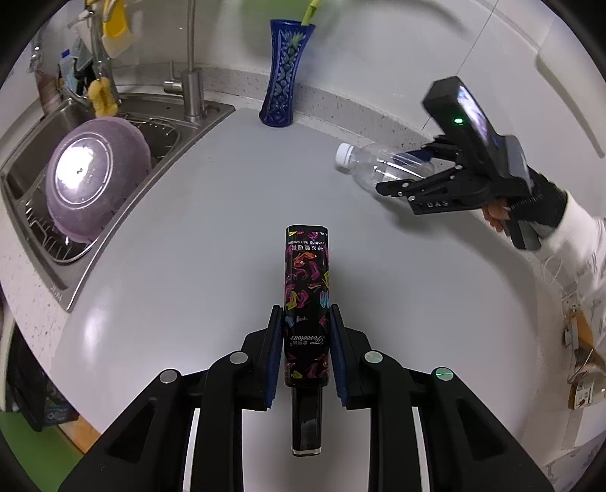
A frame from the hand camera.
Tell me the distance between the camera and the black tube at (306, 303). 10.9 centimetres.
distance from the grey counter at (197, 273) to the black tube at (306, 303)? 14.3 centimetres.
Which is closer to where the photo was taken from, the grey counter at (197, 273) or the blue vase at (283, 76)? The grey counter.
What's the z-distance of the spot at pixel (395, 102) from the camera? 28.8 centimetres.
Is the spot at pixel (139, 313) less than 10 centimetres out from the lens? No.
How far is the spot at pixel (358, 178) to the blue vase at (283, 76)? 18.1 centimetres.
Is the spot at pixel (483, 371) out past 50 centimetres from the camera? No.
